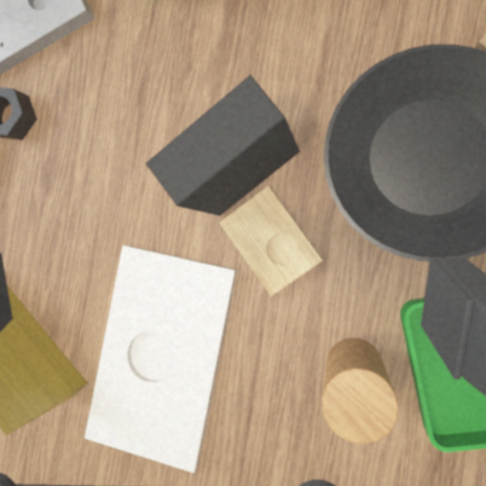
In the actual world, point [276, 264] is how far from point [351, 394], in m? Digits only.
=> 0.116
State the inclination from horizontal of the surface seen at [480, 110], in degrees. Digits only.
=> 28
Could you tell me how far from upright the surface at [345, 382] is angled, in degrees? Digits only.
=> 90
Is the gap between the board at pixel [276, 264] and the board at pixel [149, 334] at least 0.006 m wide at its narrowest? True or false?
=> true
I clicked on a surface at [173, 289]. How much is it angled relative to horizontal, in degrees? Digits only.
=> 0
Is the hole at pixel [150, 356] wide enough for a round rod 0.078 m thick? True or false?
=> false
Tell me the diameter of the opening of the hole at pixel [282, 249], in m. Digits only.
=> 0.023
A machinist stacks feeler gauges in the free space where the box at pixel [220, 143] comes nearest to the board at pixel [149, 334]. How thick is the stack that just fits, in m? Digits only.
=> 0.038
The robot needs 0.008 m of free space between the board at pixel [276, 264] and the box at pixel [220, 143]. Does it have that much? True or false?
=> false
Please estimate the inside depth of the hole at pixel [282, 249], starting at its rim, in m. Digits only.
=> 0.004
